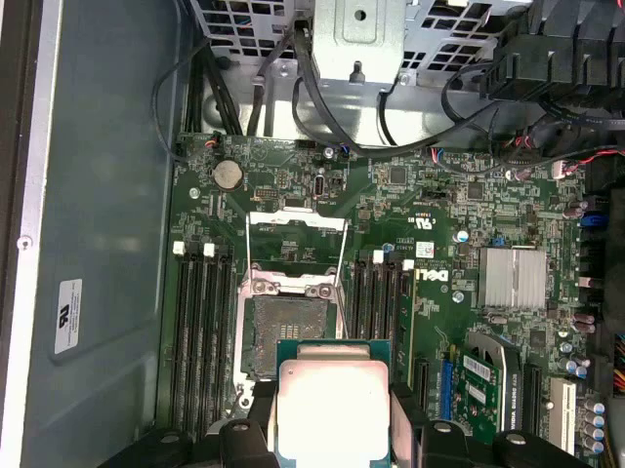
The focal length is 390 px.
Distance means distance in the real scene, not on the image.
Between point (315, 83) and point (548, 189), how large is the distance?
19.5cm

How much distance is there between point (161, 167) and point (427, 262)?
7.80 inches

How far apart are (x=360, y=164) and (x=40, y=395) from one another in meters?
0.227

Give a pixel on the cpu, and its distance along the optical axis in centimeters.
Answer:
[332, 409], 14.5 centimeters

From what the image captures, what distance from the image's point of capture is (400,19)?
0.671ft

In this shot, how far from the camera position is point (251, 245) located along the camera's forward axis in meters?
0.278

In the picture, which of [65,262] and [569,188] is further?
[569,188]

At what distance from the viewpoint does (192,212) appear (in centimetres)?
27.8

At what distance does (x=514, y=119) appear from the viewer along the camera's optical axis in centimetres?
29.1

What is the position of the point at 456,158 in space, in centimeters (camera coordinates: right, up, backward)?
(10.8, 5.9, -28.6)

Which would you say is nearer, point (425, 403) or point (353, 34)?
point (353, 34)

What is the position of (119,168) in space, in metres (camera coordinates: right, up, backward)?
(-0.099, 0.036, -0.200)

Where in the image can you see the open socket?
(282, 332)

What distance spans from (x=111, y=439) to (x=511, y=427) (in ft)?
0.727

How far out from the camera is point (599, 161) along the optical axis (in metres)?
0.274

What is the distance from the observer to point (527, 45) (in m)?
0.212

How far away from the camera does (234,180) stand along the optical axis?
273 mm

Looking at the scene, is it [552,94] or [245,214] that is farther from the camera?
[245,214]

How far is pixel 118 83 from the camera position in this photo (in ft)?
0.627
